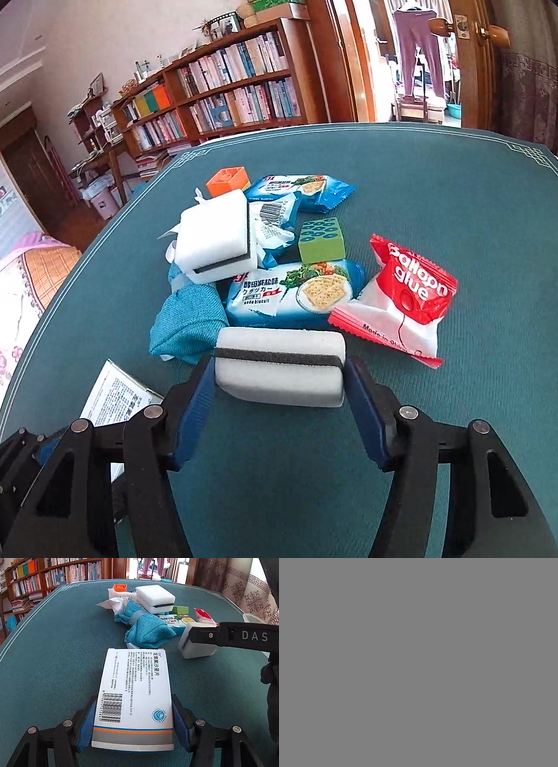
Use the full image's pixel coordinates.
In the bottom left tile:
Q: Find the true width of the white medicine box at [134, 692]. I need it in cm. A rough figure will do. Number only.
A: 6
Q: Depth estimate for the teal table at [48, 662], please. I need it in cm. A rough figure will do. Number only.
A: 17
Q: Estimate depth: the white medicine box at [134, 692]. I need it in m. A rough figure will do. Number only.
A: 0.11
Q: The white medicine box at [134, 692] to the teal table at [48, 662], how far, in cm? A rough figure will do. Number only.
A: 14
